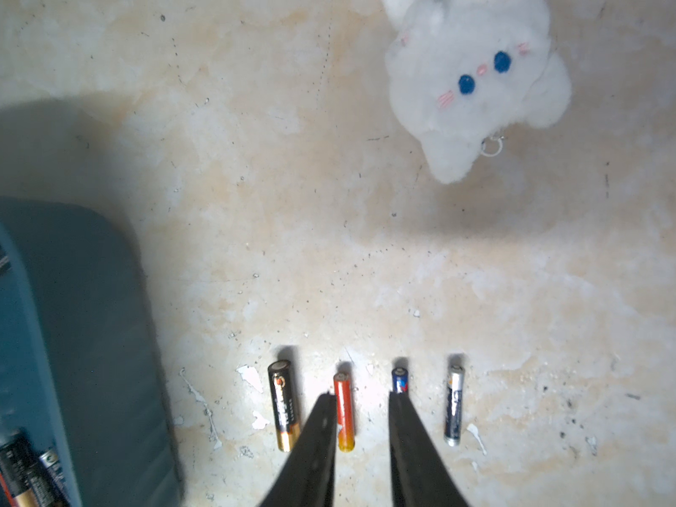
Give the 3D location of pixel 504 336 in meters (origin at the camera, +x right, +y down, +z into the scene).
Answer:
(0.096, 0.044, 0.160)

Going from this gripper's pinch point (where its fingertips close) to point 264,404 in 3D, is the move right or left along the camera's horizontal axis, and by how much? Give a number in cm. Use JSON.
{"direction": "left", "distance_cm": 5.6}

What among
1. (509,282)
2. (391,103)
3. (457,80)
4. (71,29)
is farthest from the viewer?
(71,29)

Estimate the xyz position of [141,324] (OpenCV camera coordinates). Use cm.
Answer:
(-12.1, 4.1, 18.1)

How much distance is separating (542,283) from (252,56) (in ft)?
0.667

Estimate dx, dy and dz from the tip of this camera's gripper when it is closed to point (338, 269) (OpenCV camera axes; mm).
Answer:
(-8, -41, 75)

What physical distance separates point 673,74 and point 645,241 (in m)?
0.078

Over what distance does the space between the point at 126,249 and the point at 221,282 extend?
0.201 ft

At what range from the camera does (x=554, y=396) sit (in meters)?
0.160

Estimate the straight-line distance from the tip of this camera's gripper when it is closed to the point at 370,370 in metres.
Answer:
0.082

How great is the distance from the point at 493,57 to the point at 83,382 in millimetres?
228

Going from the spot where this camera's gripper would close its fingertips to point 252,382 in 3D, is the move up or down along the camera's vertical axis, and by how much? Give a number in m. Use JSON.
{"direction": "down", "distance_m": 0.028}

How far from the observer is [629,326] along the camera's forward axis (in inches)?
5.89

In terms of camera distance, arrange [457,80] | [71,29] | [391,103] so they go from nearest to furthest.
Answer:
[457,80]
[391,103]
[71,29]

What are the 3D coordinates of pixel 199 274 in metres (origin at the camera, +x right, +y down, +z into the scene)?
(-0.088, 0.012, 0.184)

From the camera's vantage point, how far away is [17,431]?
21.5 centimetres

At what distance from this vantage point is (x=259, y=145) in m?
0.169

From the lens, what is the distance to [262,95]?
0.166m

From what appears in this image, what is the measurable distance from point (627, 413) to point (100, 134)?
0.349 meters

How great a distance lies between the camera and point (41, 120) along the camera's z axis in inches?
7.41

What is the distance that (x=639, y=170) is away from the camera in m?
0.141

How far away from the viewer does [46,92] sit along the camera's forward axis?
18.5cm

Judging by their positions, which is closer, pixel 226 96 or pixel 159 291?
pixel 226 96

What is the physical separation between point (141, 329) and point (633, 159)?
291mm

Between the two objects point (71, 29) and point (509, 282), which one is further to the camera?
point (71, 29)

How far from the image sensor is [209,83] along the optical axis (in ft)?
0.556

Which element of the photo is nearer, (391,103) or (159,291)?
(391,103)
